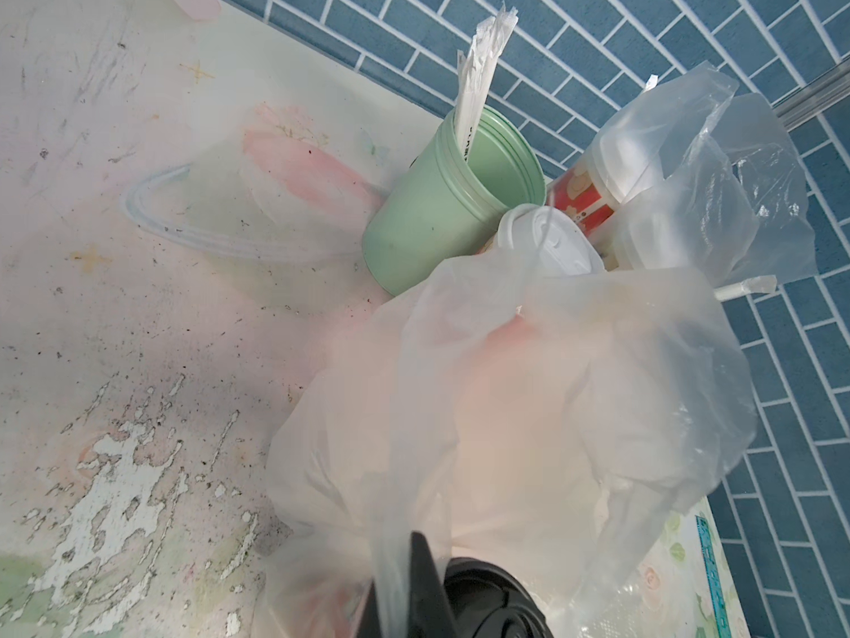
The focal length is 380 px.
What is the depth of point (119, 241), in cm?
28.8
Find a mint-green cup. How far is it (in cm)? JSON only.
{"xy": [448, 202], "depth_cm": 29.7}
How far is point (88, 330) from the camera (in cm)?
26.0
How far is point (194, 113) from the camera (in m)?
0.36
